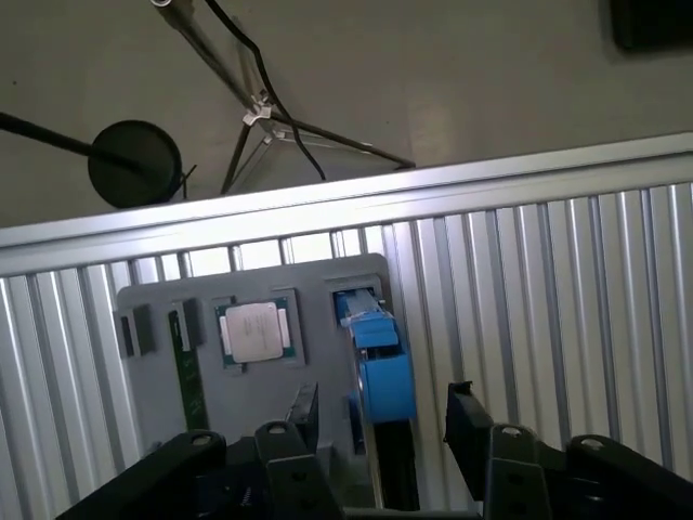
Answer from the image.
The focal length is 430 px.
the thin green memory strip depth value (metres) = 0.32
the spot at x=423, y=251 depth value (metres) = 0.33
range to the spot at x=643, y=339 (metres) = 0.34
